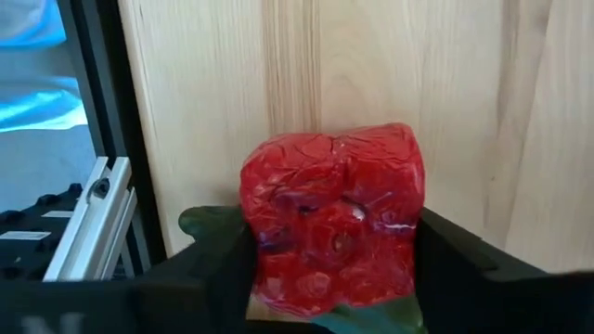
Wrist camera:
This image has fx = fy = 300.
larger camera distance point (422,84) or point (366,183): Point (422,84)
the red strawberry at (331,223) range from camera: 8.5cm
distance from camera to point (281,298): 9.2cm
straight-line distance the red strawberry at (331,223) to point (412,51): 7.7cm
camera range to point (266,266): 9.0cm
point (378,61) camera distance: 11.9cm
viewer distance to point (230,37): 12.6cm
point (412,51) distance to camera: 11.6cm
